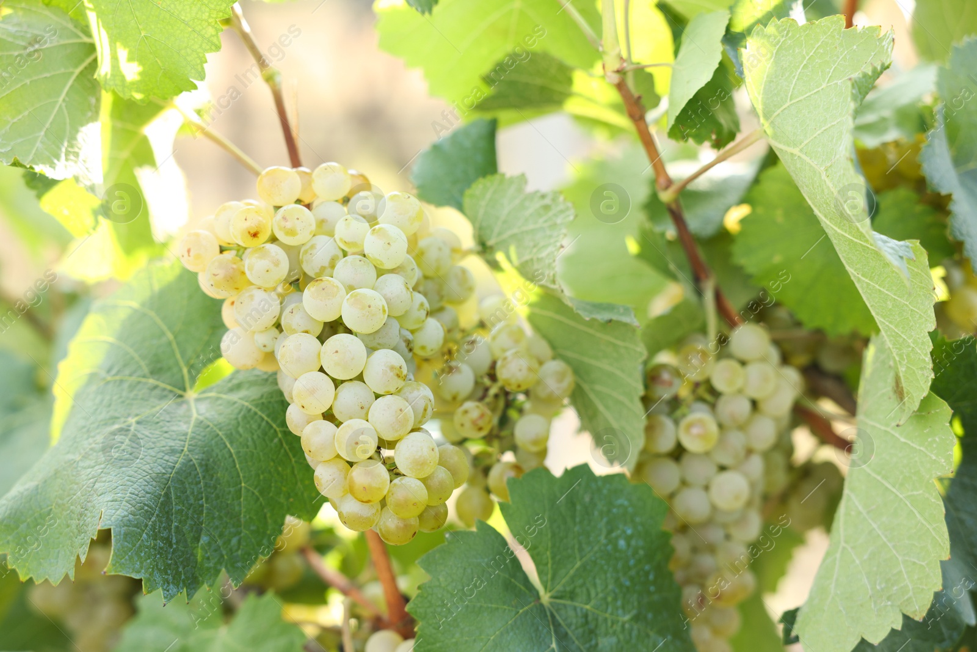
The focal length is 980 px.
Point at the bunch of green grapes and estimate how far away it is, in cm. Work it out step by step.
Location: (344, 332)
Edge pixels: (279, 168), (420, 529)
Size in the image = sqrt((420 - 279)**2 + (529 - 168)**2) = 388 px
True size ~ 13.4 cm
Depth = focal length * true size / size in the image = 980 * 13.4 / 388 = 33.8 cm
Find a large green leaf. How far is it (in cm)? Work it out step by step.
Location: (831, 180)
Edge pixels: (788, 21), (922, 397)
Size in the image = sqrt((922 - 788)**2 + (397 - 21)**2) = 399 px
True size ~ 13.1 cm
Depth = focal length * true size / size in the image = 980 * 13.1 / 399 = 32.2 cm
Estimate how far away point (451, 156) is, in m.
0.451
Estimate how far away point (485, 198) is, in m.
0.405
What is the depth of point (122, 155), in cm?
41.9
